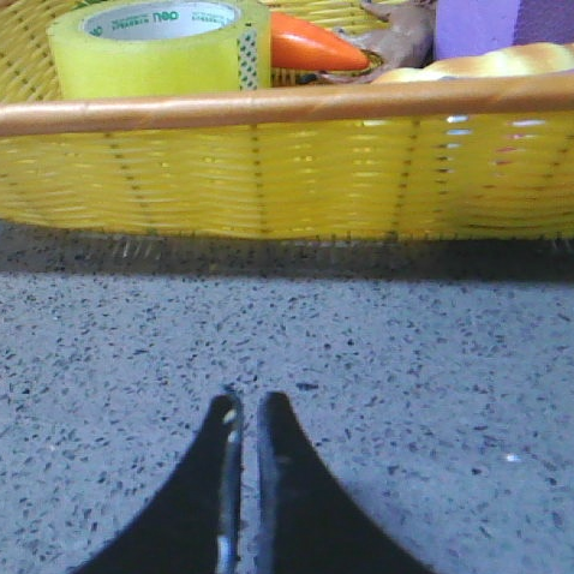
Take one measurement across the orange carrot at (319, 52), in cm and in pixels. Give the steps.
Physical size ≈ 2.4 cm
Endpoints: (317, 71), (322, 27)
Size in pixels = √((322 − 317)² + (71 − 27)²) = 44 px
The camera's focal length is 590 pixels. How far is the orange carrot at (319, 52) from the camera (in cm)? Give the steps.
Depth = focal length × physical size / size in pixels = 590 × 2.4 / 44 = 32.2 cm
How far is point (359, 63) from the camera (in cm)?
32.9
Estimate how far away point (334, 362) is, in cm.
18.1
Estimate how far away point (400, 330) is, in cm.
19.0
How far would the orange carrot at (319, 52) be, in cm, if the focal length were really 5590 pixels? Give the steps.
Depth = focal length × physical size / size in pixels = 5590 × 2.4 / 44 = 304.9 cm
